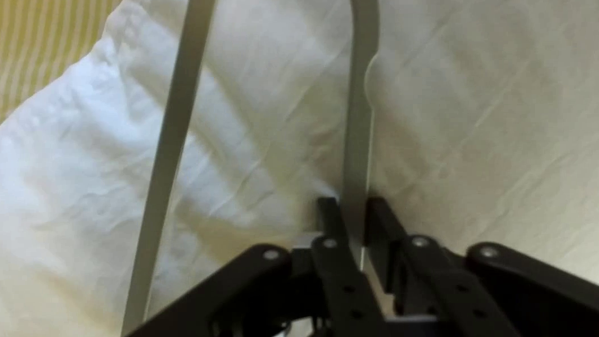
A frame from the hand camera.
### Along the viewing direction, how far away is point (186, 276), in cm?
approx. 18.2 centimeters

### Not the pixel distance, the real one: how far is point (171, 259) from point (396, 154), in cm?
approx. 10.7 centimeters

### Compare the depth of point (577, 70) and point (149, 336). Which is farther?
point (577, 70)

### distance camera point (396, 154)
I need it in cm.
approx. 15.8 centimeters

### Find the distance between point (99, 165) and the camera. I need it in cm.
approx. 19.3 centimeters

